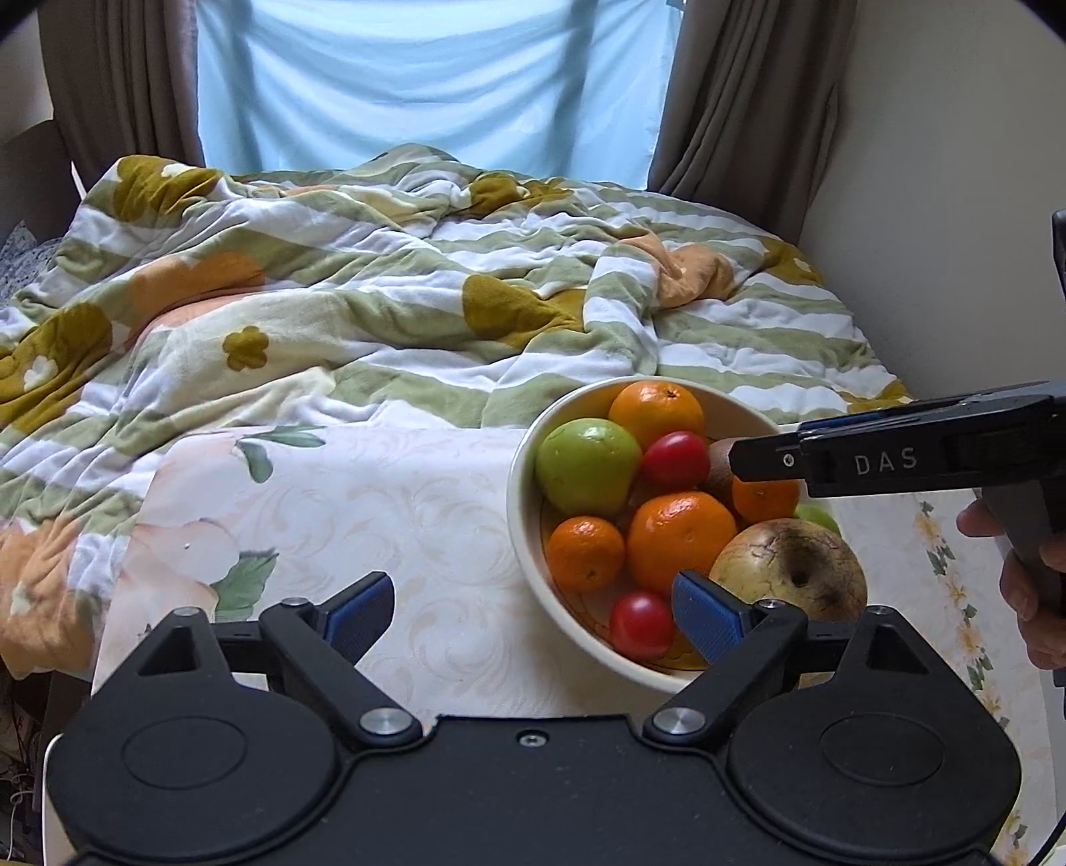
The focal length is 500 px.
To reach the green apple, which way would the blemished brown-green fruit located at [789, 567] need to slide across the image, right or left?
left
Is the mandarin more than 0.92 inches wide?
yes
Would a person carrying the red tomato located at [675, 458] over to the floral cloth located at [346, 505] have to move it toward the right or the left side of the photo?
left
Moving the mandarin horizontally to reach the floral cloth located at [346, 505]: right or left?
left
